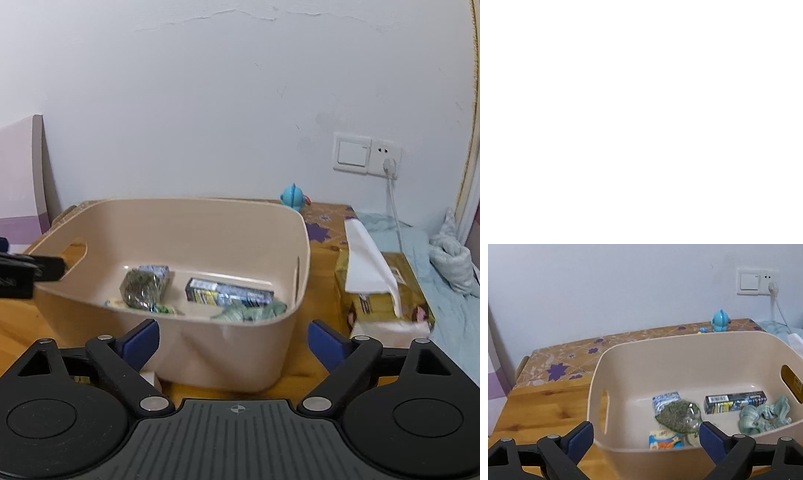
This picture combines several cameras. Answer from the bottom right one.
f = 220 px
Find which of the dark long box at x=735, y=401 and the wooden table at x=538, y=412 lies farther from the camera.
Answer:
wooden table
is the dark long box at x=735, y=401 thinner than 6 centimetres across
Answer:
Yes.
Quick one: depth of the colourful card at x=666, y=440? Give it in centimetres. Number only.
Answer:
29.1
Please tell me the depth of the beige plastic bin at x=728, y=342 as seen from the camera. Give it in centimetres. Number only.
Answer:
34.3
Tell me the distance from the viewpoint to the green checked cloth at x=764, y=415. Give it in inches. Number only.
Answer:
12.0
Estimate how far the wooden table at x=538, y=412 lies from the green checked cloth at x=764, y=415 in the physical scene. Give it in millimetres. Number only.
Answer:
420
